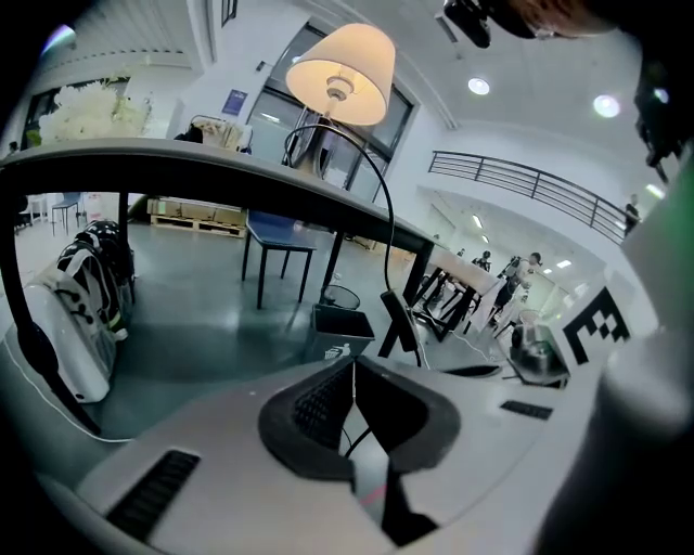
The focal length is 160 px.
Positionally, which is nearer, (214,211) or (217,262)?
(217,262)

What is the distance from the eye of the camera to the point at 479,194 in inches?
124.50

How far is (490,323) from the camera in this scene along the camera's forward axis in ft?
7.695

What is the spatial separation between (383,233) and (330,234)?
365.3 centimetres

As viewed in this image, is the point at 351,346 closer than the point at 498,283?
Yes

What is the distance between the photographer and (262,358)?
2.143 feet

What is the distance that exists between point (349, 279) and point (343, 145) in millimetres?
3244

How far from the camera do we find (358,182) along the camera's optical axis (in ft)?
12.319

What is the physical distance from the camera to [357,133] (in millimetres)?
3038

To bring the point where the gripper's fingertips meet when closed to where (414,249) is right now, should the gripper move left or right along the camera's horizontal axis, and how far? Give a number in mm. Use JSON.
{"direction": "right", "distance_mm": 187}

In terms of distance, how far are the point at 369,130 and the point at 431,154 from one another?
209.4 cm

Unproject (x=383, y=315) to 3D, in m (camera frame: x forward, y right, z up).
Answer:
(1.453, 0.302, -0.352)

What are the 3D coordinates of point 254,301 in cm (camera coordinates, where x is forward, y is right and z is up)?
(95.0, -60.6, -15.6)

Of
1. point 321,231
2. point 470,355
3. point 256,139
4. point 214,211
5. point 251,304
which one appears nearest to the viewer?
point 251,304

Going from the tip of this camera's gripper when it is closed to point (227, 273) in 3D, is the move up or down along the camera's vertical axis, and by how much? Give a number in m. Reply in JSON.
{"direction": "up", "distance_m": 0.081}

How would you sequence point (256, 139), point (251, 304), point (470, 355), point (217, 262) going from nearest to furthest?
point (251, 304) → point (217, 262) → point (470, 355) → point (256, 139)

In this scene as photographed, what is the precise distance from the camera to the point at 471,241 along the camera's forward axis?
177.50 inches

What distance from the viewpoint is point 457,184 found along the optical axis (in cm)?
357.3

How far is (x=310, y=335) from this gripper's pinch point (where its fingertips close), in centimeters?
56.9

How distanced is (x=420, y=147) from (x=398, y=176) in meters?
1.197

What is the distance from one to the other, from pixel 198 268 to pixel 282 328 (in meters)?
0.838

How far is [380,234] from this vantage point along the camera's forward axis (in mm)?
352

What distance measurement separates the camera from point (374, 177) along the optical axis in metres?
3.882

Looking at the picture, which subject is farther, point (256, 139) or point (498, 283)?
point (256, 139)

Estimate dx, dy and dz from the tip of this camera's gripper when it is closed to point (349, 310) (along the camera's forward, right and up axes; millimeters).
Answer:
(657, -9, -104)

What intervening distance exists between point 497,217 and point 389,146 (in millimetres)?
3371

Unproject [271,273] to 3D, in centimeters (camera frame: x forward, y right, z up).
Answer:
(132.5, -66.9, 3.1)
